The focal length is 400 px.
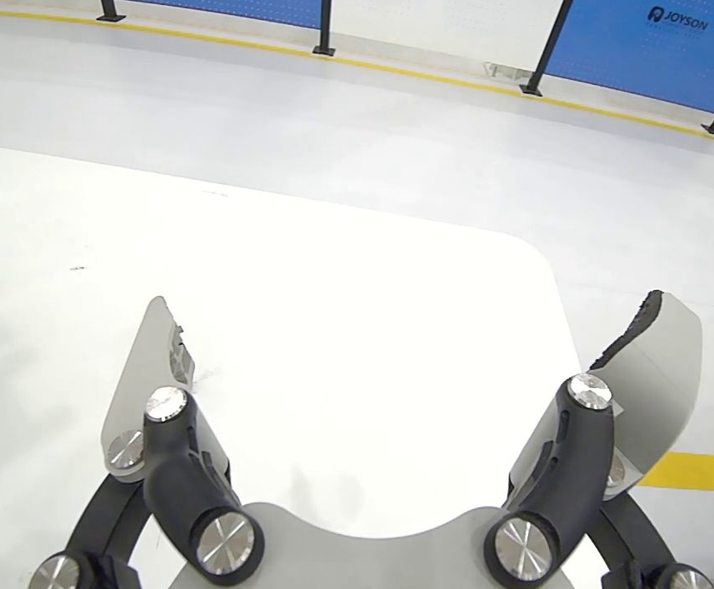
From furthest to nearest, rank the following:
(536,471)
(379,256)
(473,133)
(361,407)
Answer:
(473,133), (379,256), (361,407), (536,471)

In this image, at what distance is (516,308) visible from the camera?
36.1 centimetres

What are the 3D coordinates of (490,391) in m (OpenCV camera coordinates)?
(0.097, 0.077, 0.304)

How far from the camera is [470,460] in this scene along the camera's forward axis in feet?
0.884

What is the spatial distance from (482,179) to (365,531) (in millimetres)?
1658

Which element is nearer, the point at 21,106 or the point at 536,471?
the point at 536,471

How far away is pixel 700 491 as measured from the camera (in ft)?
3.155

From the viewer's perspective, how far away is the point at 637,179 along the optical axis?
186.7 cm

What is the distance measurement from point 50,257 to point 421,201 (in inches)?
52.01

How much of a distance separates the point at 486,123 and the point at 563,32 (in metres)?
0.861

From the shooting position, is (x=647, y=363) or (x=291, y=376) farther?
(x=291, y=376)

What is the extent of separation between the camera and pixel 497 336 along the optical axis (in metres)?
0.339

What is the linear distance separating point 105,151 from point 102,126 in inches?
7.35

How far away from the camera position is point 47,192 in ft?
1.348

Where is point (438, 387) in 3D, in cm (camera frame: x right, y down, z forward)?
(5.7, 7.3, 30.4)

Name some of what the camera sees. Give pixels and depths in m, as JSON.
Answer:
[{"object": "table", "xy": [317, 312], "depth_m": 0.342}]

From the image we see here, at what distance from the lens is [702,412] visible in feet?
3.553

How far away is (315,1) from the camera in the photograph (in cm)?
221.9
